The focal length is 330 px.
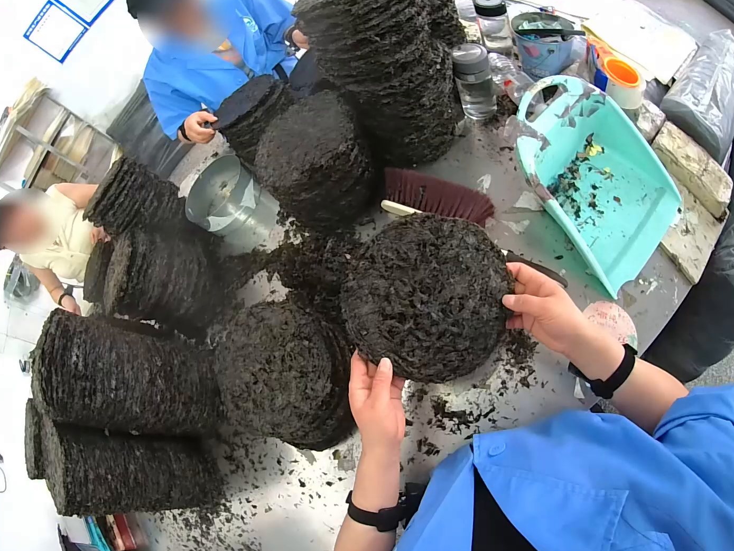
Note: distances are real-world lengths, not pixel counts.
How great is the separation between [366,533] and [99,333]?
51.4 cm

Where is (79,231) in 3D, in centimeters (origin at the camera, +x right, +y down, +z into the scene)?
(-104.9, -16.9, 84.5)

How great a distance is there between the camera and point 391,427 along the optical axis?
342mm

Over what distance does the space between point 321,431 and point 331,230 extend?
0.387 metres

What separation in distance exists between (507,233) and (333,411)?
39.9 centimetres

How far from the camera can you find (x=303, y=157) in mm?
501

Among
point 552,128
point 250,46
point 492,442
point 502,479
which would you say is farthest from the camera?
point 250,46

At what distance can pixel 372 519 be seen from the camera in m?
0.322

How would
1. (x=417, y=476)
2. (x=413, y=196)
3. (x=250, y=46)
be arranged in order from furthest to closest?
(x=250, y=46) → (x=413, y=196) → (x=417, y=476)

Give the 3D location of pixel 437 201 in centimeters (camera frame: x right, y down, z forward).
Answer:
(12.2, -12.6, 54.3)

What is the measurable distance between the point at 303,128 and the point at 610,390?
24.10 inches

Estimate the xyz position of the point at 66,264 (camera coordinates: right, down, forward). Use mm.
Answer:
(-1157, -49, 863)

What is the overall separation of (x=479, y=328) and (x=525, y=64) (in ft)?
2.060

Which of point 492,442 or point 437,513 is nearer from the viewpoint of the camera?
point 437,513

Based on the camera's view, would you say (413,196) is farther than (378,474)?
Yes

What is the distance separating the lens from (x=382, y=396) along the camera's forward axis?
0.345 metres

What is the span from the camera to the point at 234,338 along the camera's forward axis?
0.476 metres

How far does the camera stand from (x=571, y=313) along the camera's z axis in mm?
302

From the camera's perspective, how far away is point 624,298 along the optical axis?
406 mm

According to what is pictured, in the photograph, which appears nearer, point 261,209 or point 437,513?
point 437,513

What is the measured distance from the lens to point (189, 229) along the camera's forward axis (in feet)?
2.641

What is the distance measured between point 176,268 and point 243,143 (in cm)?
34.0

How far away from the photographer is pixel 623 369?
0.919 feet
